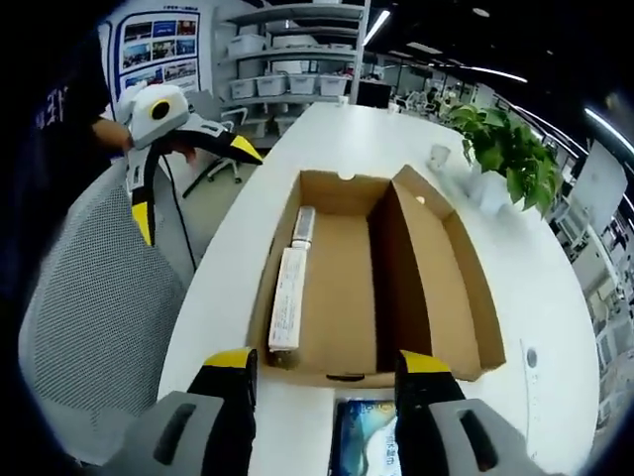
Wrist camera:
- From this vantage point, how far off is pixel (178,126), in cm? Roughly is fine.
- About 17 centimetres from the camera.
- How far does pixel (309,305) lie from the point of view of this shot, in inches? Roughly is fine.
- Maybe 10 inches.
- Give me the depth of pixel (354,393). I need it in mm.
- I'd estimate 199 millimetres.
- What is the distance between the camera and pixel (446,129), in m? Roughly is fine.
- Somewhere near 1.19 metres.
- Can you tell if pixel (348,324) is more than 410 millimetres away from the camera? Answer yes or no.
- no
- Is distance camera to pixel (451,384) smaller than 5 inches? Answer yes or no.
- yes
